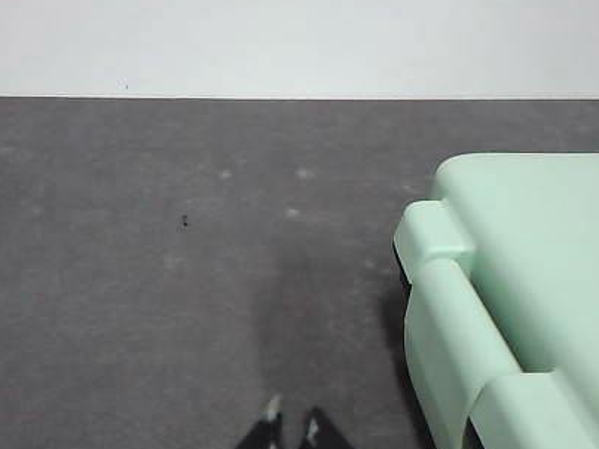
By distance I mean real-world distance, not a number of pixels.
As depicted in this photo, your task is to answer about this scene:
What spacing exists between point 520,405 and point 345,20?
557 millimetres

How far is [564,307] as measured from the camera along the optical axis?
0.228 metres

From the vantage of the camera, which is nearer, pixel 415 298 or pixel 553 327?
pixel 553 327

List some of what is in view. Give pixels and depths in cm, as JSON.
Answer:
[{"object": "flat griddle", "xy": [580, 344], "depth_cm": 21.1}]

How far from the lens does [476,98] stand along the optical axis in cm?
74.6

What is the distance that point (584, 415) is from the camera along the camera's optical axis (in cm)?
19.0

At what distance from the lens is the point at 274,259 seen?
42.3cm

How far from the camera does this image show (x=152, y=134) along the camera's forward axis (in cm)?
61.3

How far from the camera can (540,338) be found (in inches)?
8.78

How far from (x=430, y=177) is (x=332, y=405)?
285 millimetres

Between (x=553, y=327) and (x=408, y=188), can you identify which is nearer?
(x=553, y=327)

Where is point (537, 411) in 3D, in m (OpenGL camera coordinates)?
(0.069, -0.054, -0.194)

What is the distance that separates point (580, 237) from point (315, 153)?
33.7cm

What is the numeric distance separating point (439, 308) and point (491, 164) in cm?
10.8

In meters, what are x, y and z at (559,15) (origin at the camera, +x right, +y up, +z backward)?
(0.266, 0.213, -0.713)

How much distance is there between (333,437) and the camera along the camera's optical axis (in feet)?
0.334

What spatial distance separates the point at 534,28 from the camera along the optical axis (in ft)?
2.352
